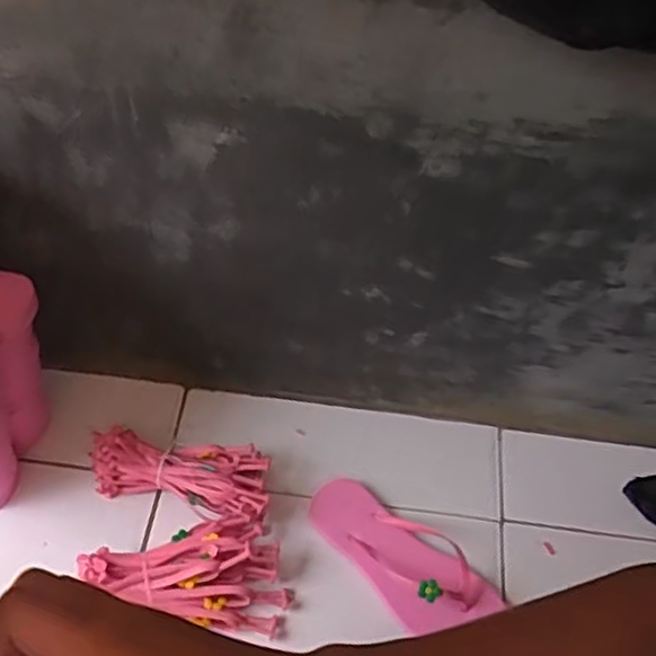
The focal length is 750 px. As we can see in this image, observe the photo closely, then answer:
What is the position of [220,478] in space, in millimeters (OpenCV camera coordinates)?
(-120, 166, 805)

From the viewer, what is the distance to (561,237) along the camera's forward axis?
0.714m

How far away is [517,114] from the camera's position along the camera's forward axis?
62.9 cm

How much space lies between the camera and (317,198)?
72.4 cm

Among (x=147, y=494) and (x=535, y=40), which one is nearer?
(x=535, y=40)

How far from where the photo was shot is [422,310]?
0.811m

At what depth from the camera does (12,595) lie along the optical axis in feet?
0.861

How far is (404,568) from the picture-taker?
78.7cm

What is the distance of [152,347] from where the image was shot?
0.908 metres

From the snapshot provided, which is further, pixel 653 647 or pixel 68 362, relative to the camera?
pixel 68 362

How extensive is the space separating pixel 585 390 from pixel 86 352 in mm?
598

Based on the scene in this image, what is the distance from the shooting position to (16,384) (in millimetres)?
795

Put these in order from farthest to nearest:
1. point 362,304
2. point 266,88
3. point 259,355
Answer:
point 259,355
point 362,304
point 266,88

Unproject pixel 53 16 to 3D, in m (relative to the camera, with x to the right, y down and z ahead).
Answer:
(-0.229, -0.257, 0.614)

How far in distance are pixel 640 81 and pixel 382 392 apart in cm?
45.7

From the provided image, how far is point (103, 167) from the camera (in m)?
0.724

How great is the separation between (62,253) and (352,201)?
1.095ft

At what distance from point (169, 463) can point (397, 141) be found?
1.399ft

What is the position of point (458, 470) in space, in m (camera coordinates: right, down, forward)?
(0.158, 0.178, 0.930)

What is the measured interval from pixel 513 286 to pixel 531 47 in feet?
0.852

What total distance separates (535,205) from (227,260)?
1.029 feet

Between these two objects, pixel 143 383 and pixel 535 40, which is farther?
pixel 143 383

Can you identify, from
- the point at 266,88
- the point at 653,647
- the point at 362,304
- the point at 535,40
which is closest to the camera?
the point at 653,647
